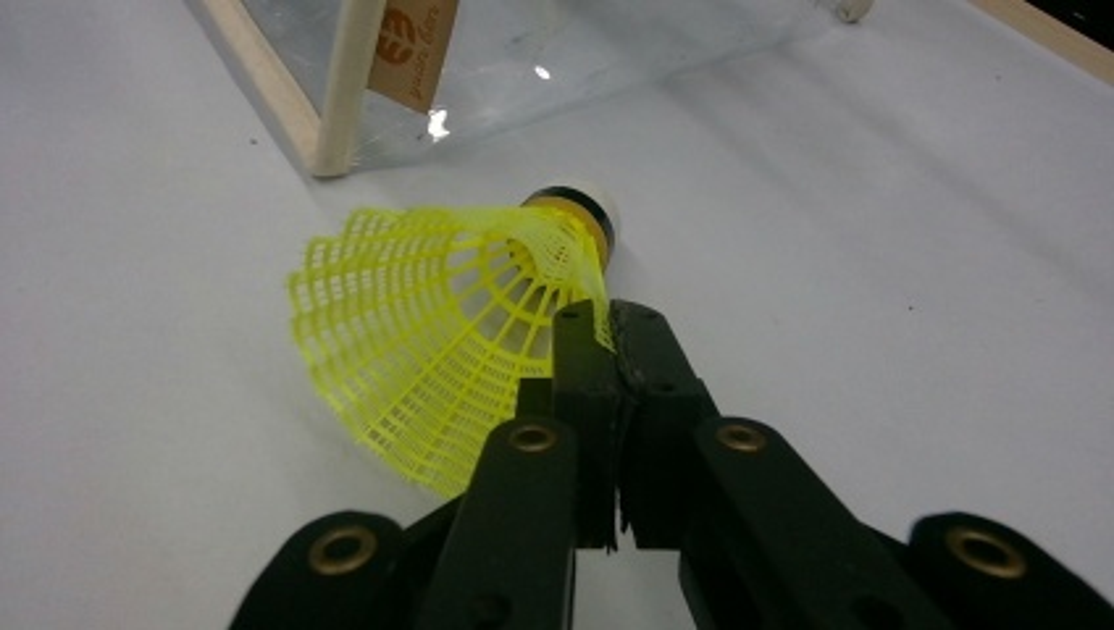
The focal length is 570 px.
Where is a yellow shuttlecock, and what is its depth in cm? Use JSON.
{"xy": [424, 345], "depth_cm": 11.2}
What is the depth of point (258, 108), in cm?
17.7
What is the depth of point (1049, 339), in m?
0.166
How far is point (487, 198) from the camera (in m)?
0.168
